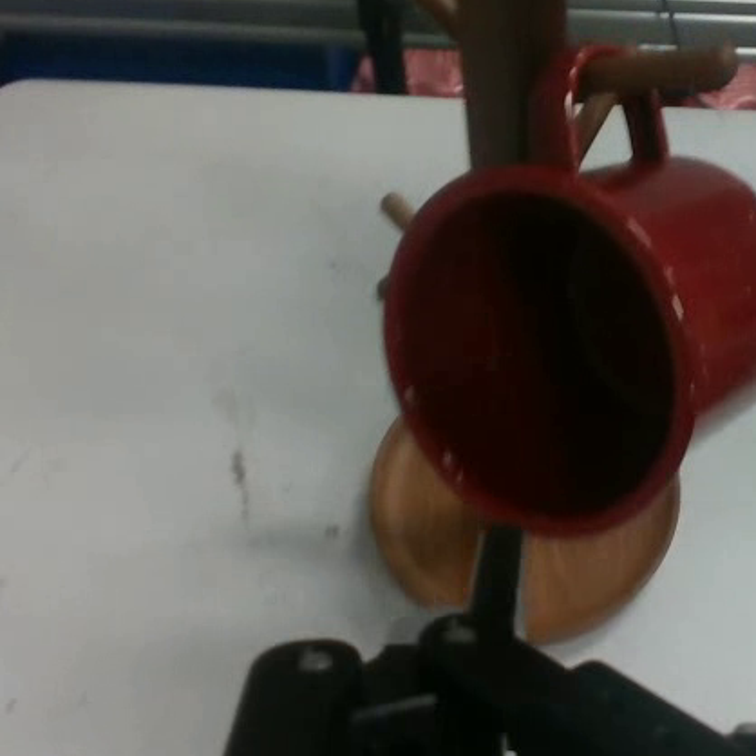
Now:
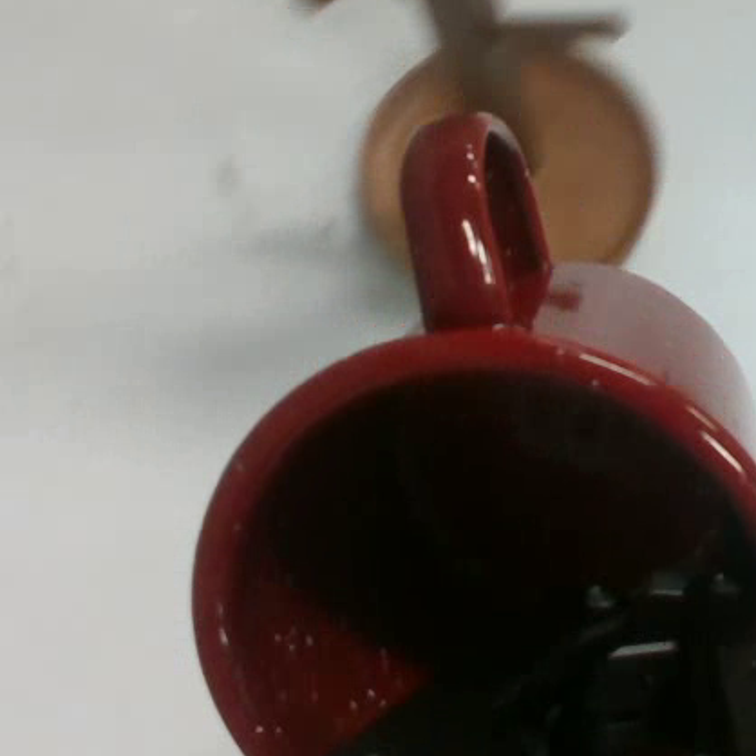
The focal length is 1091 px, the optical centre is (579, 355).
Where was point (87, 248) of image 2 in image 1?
[76, 525]
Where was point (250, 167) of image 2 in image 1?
[264, 460]
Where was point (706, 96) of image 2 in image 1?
[733, 444]
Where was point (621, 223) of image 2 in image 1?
[640, 562]
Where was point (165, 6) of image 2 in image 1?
[211, 297]
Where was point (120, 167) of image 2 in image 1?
[130, 445]
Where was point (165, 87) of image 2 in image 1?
[194, 373]
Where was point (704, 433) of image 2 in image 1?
moved
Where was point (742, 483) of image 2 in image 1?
moved
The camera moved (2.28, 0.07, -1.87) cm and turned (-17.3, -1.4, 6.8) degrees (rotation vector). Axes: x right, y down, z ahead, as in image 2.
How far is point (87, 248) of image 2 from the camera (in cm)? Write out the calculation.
In image 1: (76, 525)
Lens distortion: small
Without the rotation = (76, 525) rotated by (17.3, 1.4, -6.8) degrees = (116, 250)
Disparity in x = 116 - 87 = 29 px
Pixels from centre = 116 - 579 = -463 px
Depth = (focal length * move right - pixels from centre * move ahead) / disparity = (1091 * 2.28 - (-463) * (-1.87)) / 29 = (2487.48 - 865.81) / 29 = 1621.67 / 29 = 55.9 cm
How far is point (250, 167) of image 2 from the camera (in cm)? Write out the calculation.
In image 1: (264, 460)
Lens distortion: small
Without the rotation = (264, 460) rotated by (17.3, 1.4, -6.8) degrees = (284, 164)
Disparity in x = 284 - 250 = 34 px
Pixels from centre = 284 - 579 = -295 px
Depth = (focal length * move right - pixels from centre * move ahead) / disparity = (1091 * 2.28 - (-295) * (-1.87)) / 34 = (2487.48 - 551.65) / 34 = 1935.83 / 34 = 56.9 cm
